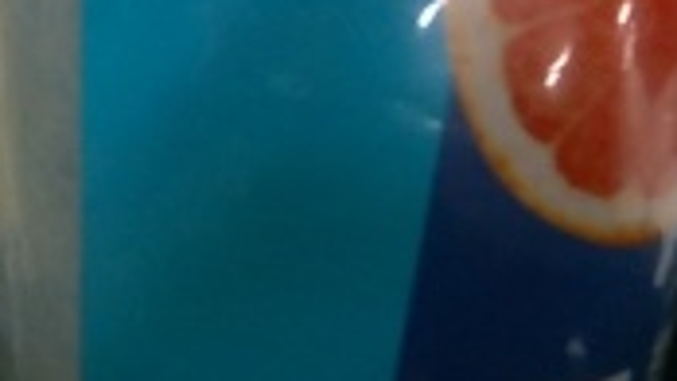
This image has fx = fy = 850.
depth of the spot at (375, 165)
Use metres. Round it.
about 0.06 metres

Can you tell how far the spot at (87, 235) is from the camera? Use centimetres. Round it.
about 6 centimetres

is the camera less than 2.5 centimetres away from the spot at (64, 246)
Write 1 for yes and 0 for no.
0

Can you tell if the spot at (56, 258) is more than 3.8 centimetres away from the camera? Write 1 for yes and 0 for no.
1

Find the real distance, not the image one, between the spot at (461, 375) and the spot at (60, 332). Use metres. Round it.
about 0.03 metres

